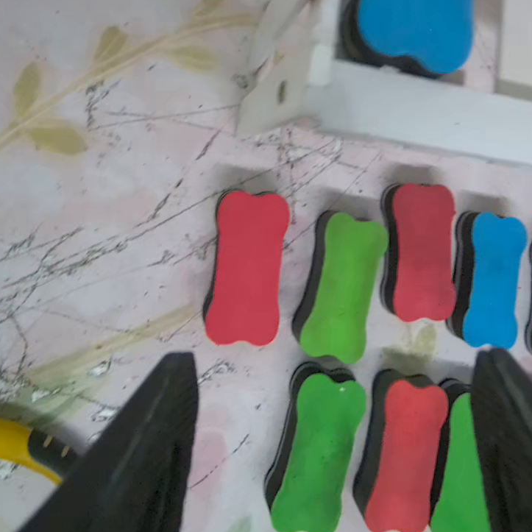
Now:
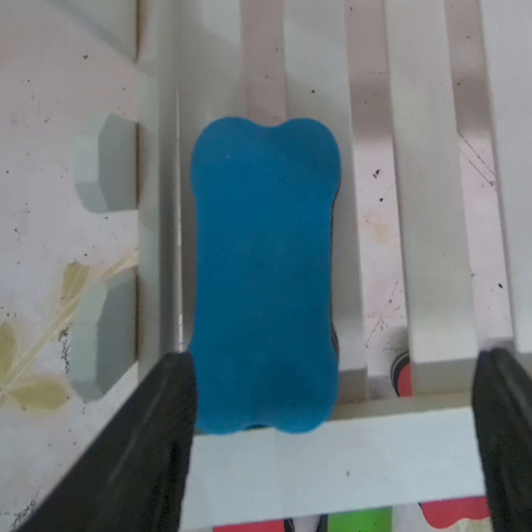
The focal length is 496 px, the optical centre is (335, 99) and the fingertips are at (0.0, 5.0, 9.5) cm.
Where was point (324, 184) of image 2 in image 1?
out of view
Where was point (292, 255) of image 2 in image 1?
out of view
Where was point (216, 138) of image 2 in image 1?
out of view
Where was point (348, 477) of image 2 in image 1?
[456, 126]
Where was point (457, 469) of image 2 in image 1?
[520, 143]
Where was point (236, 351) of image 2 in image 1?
out of view
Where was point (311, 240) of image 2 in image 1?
out of view
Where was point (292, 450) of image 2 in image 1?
[420, 96]
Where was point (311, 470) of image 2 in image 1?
[431, 113]
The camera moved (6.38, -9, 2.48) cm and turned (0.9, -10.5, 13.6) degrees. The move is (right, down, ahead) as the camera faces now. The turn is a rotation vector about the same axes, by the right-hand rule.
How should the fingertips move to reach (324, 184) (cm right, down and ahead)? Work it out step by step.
Same point in image 1: out of view, so can't triangulate
Depth ≈ 12.6 cm
Right of the camera ≈ -0.3 cm
Down from the camera ≈ 2.0 cm
Offset = (right, down, depth) − fingertips = (-0.3, 2.0, 12.6) − (0.0, 5.0, 9.5) = (-0.3, -3.0, 3.1) cm
Between the fingers? no
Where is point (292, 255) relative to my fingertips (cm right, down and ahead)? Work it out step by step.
Same point in image 1: out of view, so can't triangulate
Depth ≈ 12.3 cm
Right of the camera ≈ -1.1 cm
Down from the camera ≈ 3.6 cm
Offset = (right, down, depth) − fingertips = (-1.1, 3.6, 12.3) − (0.0, 5.0, 9.5) = (-1.1, -1.4, 2.8) cm
Between the fingers? no
